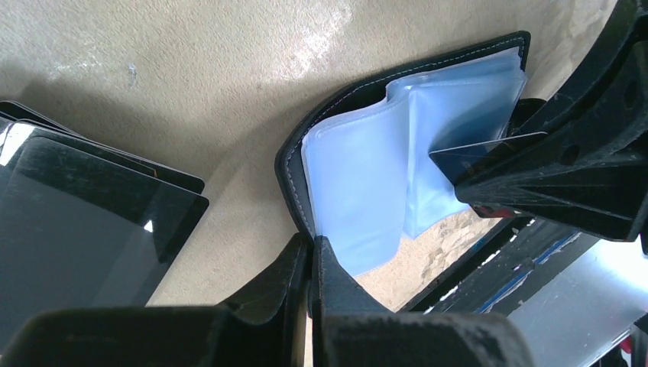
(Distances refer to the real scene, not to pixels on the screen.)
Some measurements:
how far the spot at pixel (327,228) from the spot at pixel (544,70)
around 6.2 inches

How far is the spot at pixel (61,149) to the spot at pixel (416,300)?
around 9.9 inches

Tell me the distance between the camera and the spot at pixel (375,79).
around 5.8 inches

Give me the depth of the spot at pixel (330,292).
around 3.2 inches

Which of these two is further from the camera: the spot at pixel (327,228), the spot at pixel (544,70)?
the spot at pixel (544,70)

